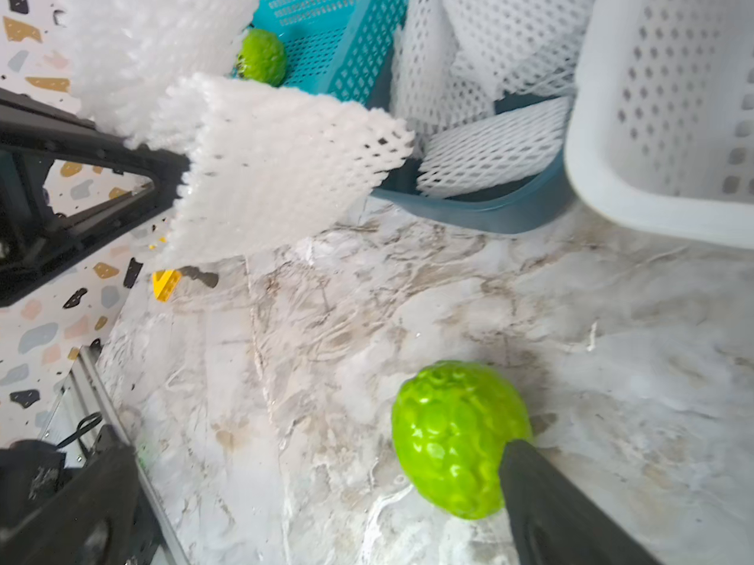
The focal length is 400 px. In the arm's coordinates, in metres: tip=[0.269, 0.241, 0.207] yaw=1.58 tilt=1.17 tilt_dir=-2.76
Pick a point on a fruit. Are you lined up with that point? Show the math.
Fruit: at (460, 412)
Where the gripper would land if lowered vertically: (547, 489)
Gap right in the image: about -0.015 m
Gap up in the image: about 0.030 m
Image right, in the arm's axes = (cos(yaw), sin(yaw)) = (cos(1.58), sin(1.58)) = (-0.009, 1.000)
Image up, in the arm's axes = (-sin(yaw), cos(yaw)) = (-1.000, -0.009)
Move = gap right * image right + gap up * image up = -0.015 * (-0.009, 1.000) + 0.030 * (-1.000, -0.009) = (-0.030, -0.015) m
Goal = tip + move = (0.269, 0.241) + (-0.030, -0.015) = (0.239, 0.226) m
Distance to move = sqrt((-0.030)^2 + (-0.015)^2) = 0.034 m
Lined up (within 0.02 m)? 0.034 >= 0.02, so no
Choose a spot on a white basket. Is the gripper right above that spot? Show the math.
White basket: at (732, 128)
Where the gripper would land if lowered vertically: (547, 489)
Gap right in the image: about 0.139 m
Gap up in the image: about 0.157 m
Image right, in the arm's axes = (cos(yaw), sin(yaw)) = (cos(1.58), sin(1.58)) = (-0.009, 1.000)
Image up, in the arm's axes = (-sin(yaw), cos(yaw)) = (-1.000, -0.009)
Move = gap right * image right + gap up * image up = 0.139 * (-0.009, 1.000) + 0.157 * (-1.000, -0.009) = (-0.158, 0.138) m
Goal = tip + move = (0.269, 0.241) + (-0.158, 0.138) = (0.111, 0.379) m
Distance to move = sqrt((-0.158)^2 + 0.138^2) = 0.210 m
Lined up (within 0.02 m)? 0.210 >= 0.02, so no
